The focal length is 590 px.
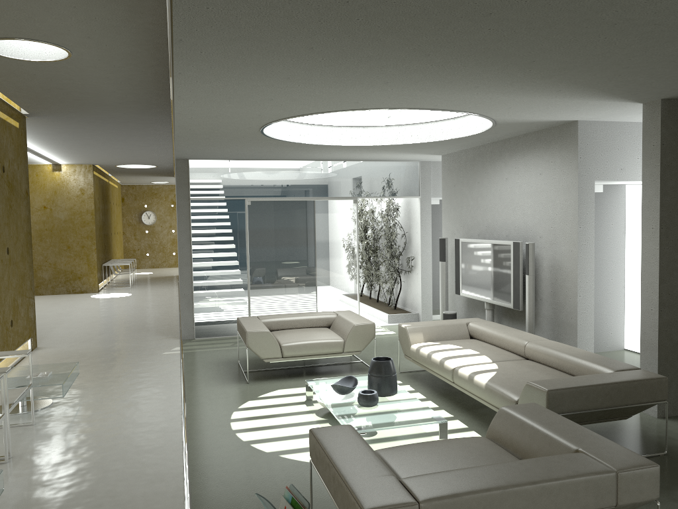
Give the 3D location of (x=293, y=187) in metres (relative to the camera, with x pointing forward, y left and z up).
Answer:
(9.17, 0.71, 1.05)

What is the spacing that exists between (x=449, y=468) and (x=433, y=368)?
263cm

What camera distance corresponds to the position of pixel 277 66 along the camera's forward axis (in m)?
3.62

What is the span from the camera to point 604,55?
351 centimetres

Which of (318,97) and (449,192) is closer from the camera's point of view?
(318,97)

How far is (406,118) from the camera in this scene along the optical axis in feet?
23.5

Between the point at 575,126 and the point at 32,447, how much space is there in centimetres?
572

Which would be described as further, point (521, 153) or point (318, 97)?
point (521, 153)

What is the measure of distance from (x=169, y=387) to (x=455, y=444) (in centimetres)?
380

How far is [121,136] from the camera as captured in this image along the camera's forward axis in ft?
33.9

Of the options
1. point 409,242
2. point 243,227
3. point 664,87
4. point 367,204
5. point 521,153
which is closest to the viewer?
point 664,87

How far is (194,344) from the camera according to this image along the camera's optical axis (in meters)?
8.49

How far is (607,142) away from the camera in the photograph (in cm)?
599

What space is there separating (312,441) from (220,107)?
9.55 ft

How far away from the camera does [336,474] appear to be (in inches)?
109

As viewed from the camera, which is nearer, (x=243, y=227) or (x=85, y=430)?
(x=85, y=430)

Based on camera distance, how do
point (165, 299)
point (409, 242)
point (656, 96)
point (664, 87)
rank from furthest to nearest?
point (165, 299) → point (409, 242) → point (656, 96) → point (664, 87)

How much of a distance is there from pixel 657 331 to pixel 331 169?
5.55 meters

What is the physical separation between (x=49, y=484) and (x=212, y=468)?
3.54 feet

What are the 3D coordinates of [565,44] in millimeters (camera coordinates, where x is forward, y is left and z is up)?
(3266, -1261, 1169)

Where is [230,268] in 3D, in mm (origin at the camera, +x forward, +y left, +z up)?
(8979, 1655, -218)

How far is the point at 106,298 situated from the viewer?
45.9 ft

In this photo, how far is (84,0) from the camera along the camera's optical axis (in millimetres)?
4075
